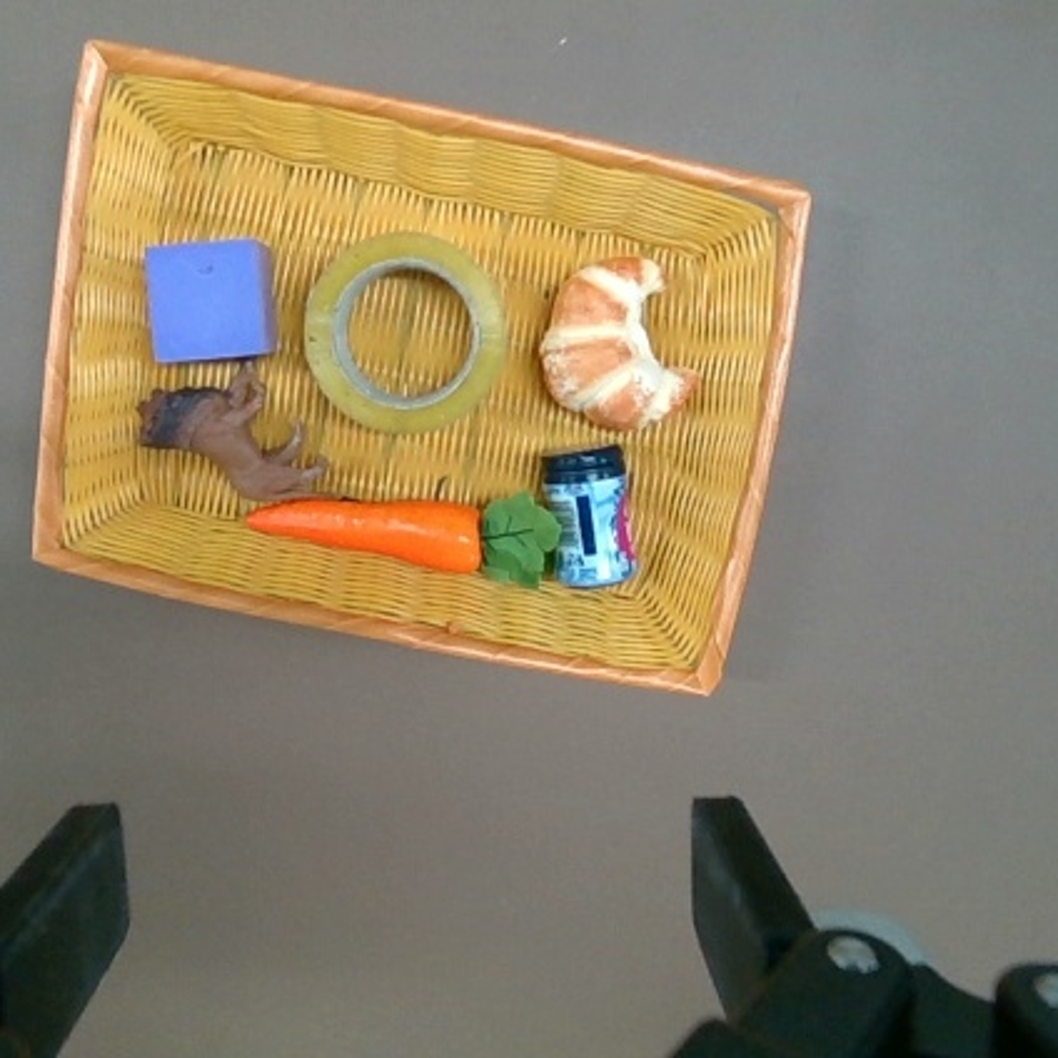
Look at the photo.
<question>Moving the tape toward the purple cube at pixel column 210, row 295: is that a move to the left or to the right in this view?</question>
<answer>left</answer>
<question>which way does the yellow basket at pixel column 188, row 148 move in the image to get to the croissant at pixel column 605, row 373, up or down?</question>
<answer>down</answer>
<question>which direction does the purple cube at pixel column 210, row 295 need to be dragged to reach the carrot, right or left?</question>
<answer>right</answer>
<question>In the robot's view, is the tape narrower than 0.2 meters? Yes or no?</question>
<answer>yes</answer>
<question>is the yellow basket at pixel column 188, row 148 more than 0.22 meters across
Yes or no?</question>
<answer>yes</answer>
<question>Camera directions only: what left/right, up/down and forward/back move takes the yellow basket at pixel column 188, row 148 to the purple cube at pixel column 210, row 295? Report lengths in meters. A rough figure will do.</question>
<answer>0.03 meters to the right, then 0.09 meters down, then 0.04 meters back</answer>
